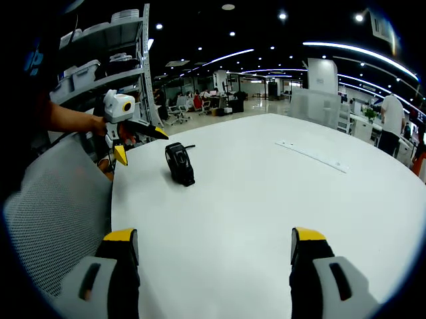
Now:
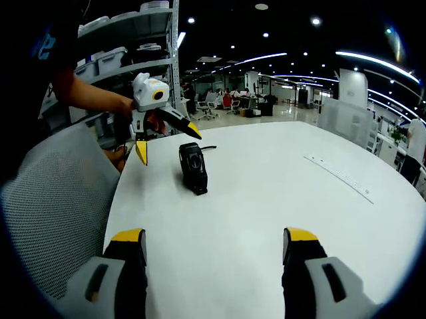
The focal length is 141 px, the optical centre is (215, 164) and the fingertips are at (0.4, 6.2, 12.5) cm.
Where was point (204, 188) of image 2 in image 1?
[192, 179]
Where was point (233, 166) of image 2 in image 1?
[214, 159]
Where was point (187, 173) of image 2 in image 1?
[175, 169]
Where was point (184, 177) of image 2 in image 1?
[172, 173]
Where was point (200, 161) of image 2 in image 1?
[185, 157]
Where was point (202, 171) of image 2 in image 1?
[188, 165]
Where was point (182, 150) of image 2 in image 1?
[168, 150]
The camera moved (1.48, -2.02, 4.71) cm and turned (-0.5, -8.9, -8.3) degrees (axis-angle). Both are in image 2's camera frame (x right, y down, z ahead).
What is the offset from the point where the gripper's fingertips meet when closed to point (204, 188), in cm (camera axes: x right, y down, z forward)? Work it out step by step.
Same point in image 1: (192, 179)
Lens distortion: too large to triangulate
Depth by eye ≈ 28.5 cm
Right of the camera ≈ -2.4 cm
Down from the camera ≈ 5.0 cm
Offset = (right, down, depth) − fingertips = (-2.4, 5.0, 28.5) − (0.4, 6.2, 12.5) = (-2.8, -1.2, 16.0) cm
Between the fingers? no
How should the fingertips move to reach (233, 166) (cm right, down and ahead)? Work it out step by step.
Same point in image 1: (214, 159)
Lens distortion: small
Without the rotation = (214, 159) rotated by (0.5, 8.9, 8.3) degrees = (237, 159)
Disparity in y = 159 − 166 = -7 px, too small to triangulate
Depth by eye ≈ 37.6 cm
Right of the camera = (x − centre x) × depth / focal length = (233 − 215) × 37.6 / 141 = 4.8 cm
Down from the camera = (y − centre y) × depth / focal length = (166 − 164) × 37.6 / 141 = 0.5 cm
Offset = (right, down, depth) − fingertips = (4.8, 0.5, 37.6) − (0.4, 6.2, 12.5) = (4.4, -5.7, 25.1) cm
Between the fingers? no
